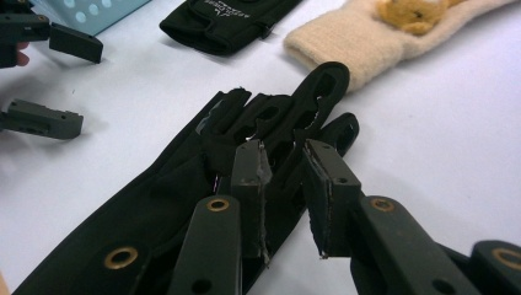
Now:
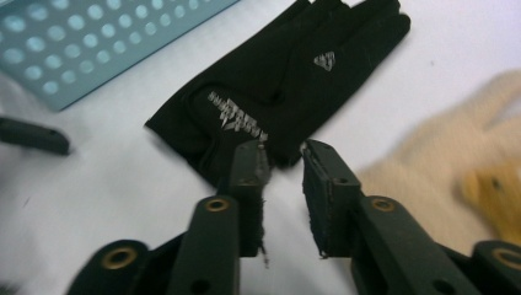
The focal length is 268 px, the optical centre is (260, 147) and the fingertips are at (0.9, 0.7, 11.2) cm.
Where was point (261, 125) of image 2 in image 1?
[244, 12]
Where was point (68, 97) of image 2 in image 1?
[93, 29]
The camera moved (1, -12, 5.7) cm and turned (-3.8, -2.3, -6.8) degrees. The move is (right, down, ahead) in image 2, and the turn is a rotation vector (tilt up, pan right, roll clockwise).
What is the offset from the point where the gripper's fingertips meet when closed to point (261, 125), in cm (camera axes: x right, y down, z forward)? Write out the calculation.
Same point in image 1: (244, 12)
Lens distortion: small
Without the rotation = (244, 12) rotated by (3.8, 2.3, 6.8) degrees = (272, -11)
Parallax in y = -11 - 125 = -136 px
Pixels from centre = -11 - 147 = -158 px
Depth = (focal length * move down - pixels from centre * move ahead) / parallax = (268 * (-12) - (-158) * 5.7) / (-136) = (-3216 - (-900.6)) / (-136) = -2315.4 / (-136) = 17.0 cm
Right of the camera = (x - centre x) * depth / focal length = (261 - 260) * 17.0 / 268 = 0.1 cm
Down from the camera = (y - centre y) * depth / focal length = (125 - 147) * 17.0 / 268 = -1.4 cm
Offset = (right, down, depth) - fingertips = (0.1, -1.4, 17.0) - (0.9, 0.7, 11.2) = (-0.8, -2.1, 5.8) cm
Between the fingers? no
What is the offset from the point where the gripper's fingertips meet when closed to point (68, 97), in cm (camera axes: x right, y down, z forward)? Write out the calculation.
Same point in image 1: (93, 29)
Lens distortion: small
Without the rotation = (93, 29) rotated by (3.8, 2.3, 6.8) degrees = (118, -9)
Parallax in y = -9 - 97 = -106 px
Pixels from centre = -9 - 147 = -156 px
Depth = (focal length * move down - pixels from centre * move ahead) / parallax = (268 * (-12) - (-156) * 5.7) / (-106) = (-3216 - (-889.2)) / (-106) = -2326.8 / (-106) = 22.0 cm
Right of the camera = (x - centre x) * depth / focal length = (68 - 260) * 22.0 / 268 = -15.8 cm
Down from the camera = (y - centre y) * depth / focal length = (97 - 147) * 22.0 / 268 = -4.1 cm
Offset = (right, down, depth) - fingertips = (-15.8, -4.1, 22.0) - (0.9, 0.7, 11.2) = (-16.7, -4.8, 10.8) cm
Between the fingers? no
